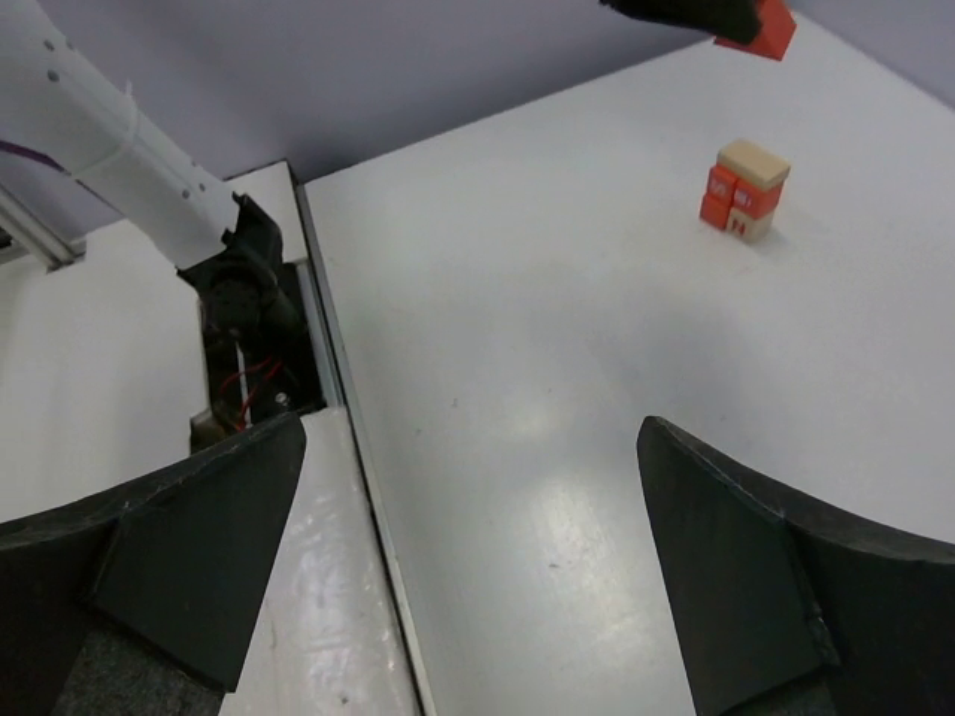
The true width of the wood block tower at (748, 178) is 66 millimeters.
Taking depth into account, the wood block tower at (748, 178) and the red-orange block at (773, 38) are 214 millimeters apart.
